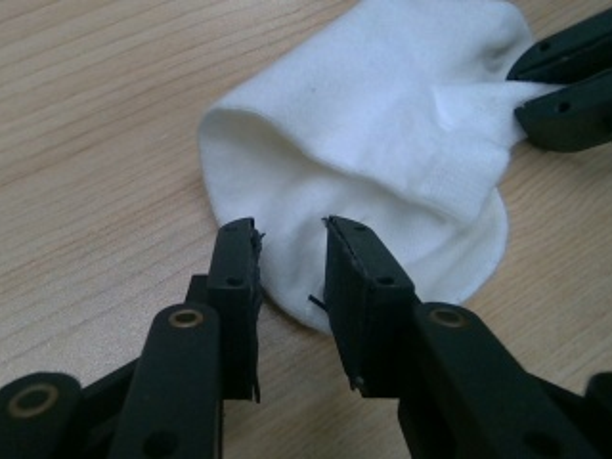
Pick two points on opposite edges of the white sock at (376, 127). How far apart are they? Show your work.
Actual size: about 7.9 cm
Edge pixels: (314, 37), (482, 281)
Apparent size = sqrt((482 - 314)^2 + (281 - 37)^2) = 296 px
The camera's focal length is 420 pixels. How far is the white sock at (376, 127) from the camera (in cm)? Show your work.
Distance from the camera = focal length * actual size / apparent size = 420 * 7.9 / 296 = 11.2 cm
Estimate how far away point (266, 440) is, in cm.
10.0
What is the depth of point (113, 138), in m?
0.13
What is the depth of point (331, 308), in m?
0.09
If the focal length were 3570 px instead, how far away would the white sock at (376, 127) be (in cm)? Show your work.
Distance from the camera = focal length * actual size / apparent size = 3570 * 7.9 / 296 = 95.3 cm
